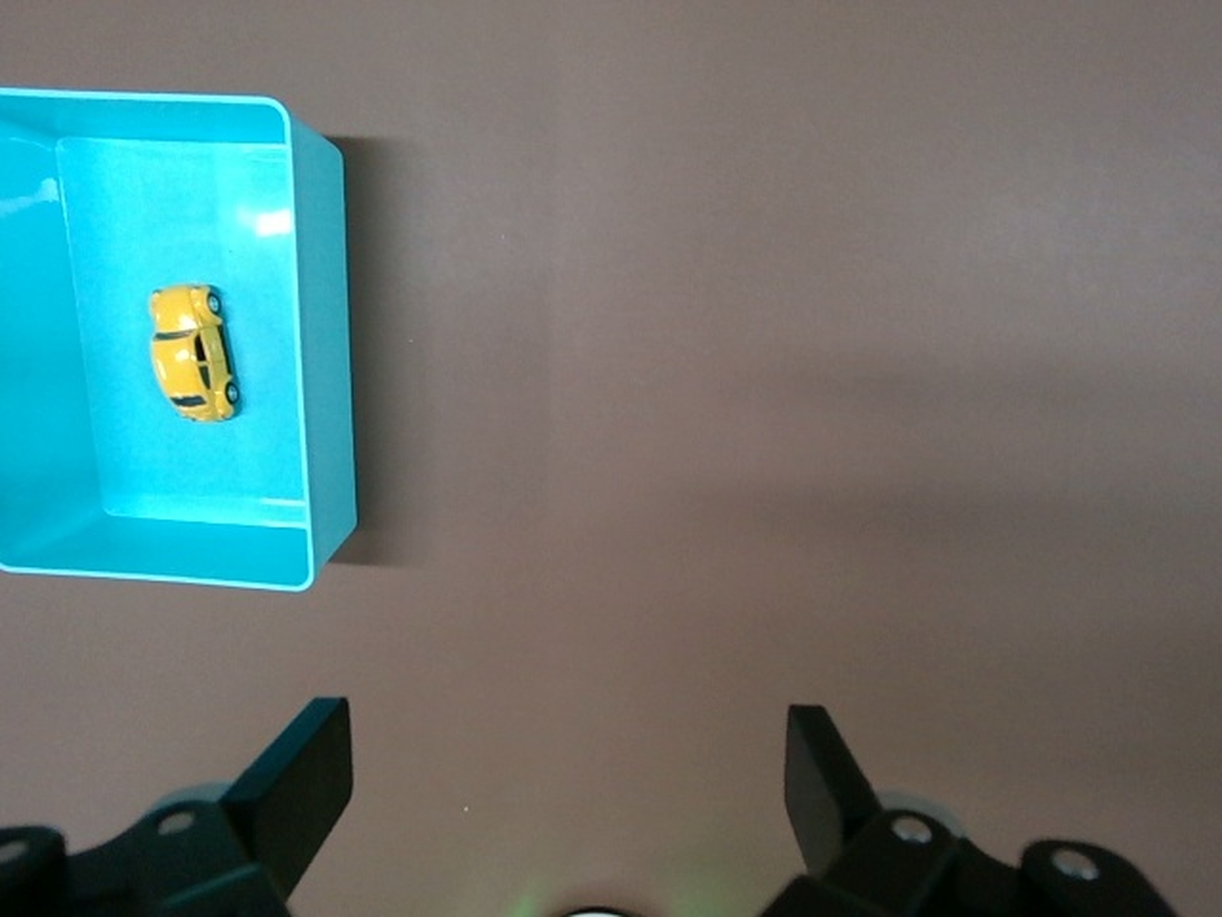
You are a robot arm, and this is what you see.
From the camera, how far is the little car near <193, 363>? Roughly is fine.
It's roughly 22 in from the lens.
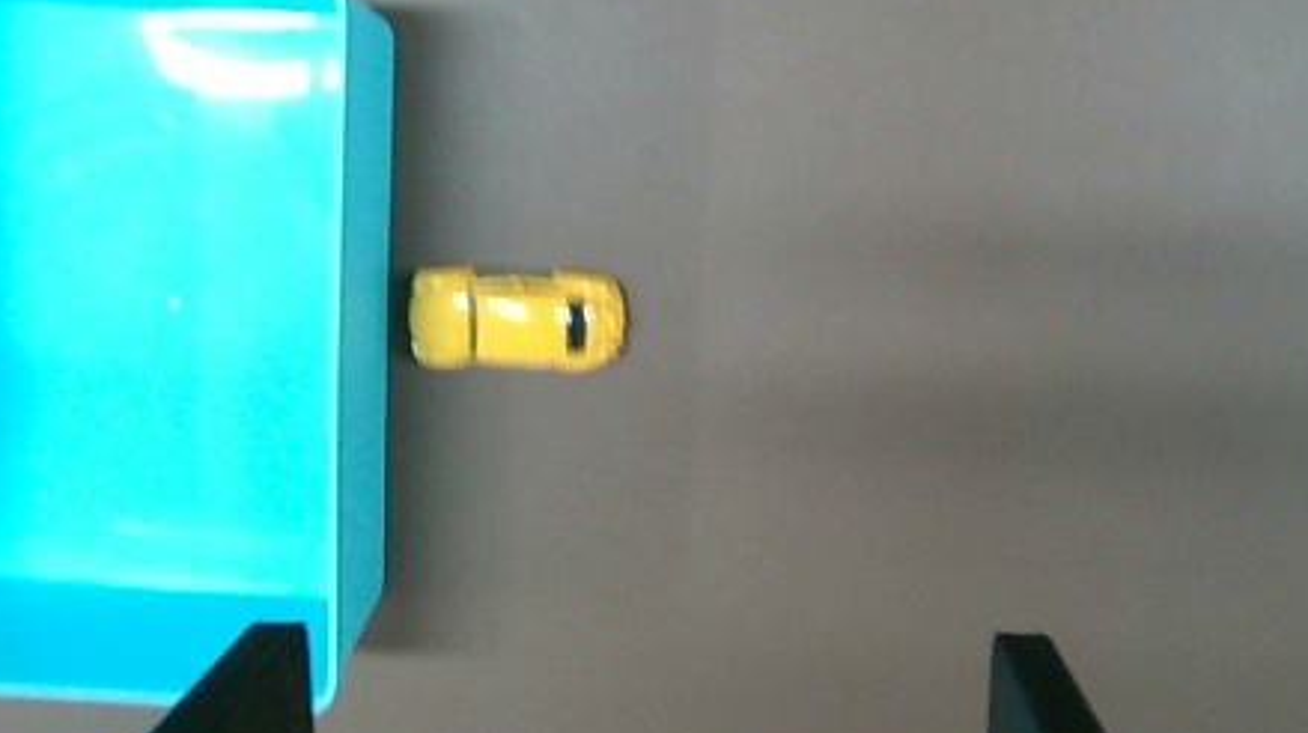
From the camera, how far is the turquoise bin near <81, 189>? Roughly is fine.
It's roughly 23 in from the lens.
